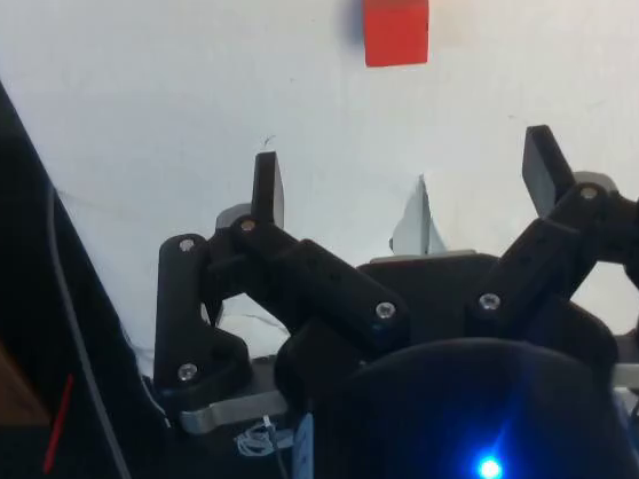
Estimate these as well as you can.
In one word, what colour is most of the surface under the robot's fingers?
White
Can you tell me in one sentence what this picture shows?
A black robot gripper with a glowing blue light reaches over a pale surface, with a red block at the top of the view.
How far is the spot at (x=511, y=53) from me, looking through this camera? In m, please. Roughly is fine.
About 0.60 meters
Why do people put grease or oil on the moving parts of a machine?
It reduces friction, so the parts move smoothly and wear out more slowly.
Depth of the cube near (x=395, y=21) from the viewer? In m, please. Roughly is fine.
About 0.52 meters
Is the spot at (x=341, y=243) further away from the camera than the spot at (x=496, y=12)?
Yes
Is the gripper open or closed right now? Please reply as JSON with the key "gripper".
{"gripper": "open"}
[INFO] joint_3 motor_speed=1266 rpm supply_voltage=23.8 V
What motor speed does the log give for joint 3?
1266 rpm
